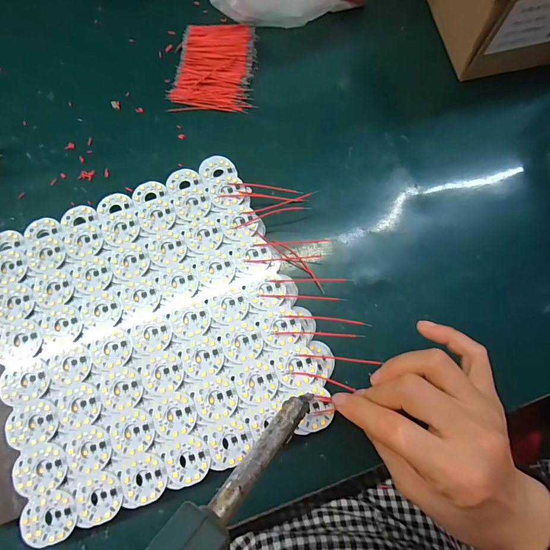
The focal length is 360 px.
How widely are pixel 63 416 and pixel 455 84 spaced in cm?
44.1

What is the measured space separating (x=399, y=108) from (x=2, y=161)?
373mm

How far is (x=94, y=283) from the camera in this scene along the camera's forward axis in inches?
11.08

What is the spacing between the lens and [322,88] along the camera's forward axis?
0.345 m

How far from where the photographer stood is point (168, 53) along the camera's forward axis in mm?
361

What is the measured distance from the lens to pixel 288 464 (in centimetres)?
26.0

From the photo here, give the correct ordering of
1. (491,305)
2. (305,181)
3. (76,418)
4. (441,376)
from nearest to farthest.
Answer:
1. (441,376)
2. (76,418)
3. (491,305)
4. (305,181)

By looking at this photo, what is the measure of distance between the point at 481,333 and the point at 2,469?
36.5 cm

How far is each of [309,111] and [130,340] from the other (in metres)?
0.259

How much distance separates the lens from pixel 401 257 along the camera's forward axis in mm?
302

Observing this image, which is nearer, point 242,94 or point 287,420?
point 287,420

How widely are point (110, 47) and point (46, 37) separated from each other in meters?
0.068

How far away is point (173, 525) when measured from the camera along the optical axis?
16.0cm

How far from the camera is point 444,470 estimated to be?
190 millimetres

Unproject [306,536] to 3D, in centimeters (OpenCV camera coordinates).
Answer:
(2.6, 21.1, 28.8)

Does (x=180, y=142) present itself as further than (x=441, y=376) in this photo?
Yes

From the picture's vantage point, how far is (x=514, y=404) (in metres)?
0.270

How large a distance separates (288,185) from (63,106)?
0.232 m

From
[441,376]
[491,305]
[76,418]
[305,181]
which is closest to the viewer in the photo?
[441,376]

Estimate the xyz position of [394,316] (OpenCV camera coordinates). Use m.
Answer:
(0.097, 0.034, 0.288)

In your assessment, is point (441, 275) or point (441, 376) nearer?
point (441, 376)

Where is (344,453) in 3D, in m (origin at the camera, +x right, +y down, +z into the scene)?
(0.051, 0.132, 0.263)

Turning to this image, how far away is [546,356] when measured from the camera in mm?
275
